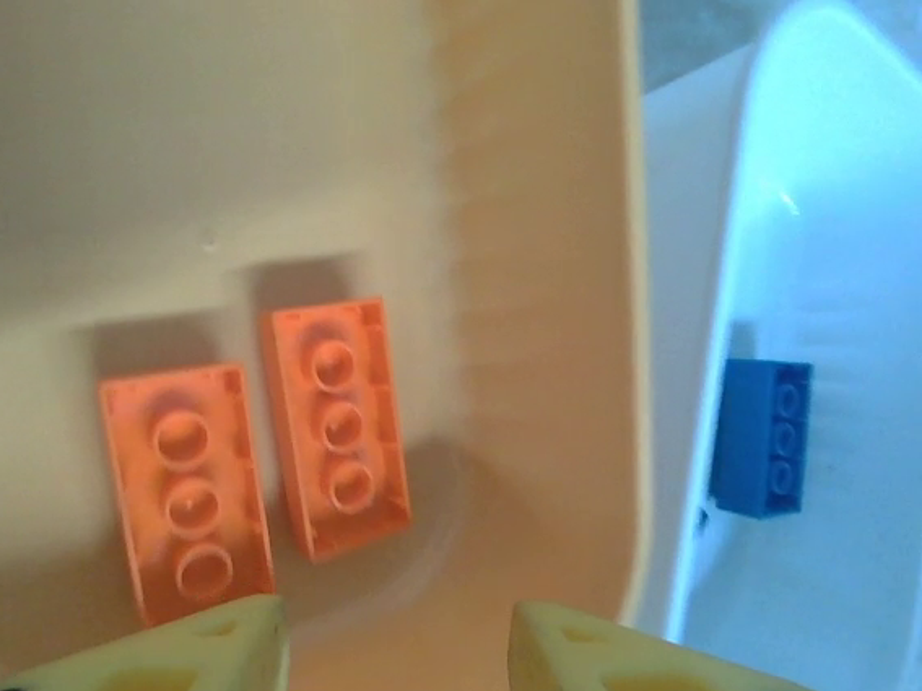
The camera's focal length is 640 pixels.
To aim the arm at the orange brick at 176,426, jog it 51mm to the left and 2mm up.
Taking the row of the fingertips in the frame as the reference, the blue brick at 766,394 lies above it.
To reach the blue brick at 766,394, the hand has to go right.
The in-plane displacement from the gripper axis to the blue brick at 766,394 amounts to 148mm to the right and 40mm down.
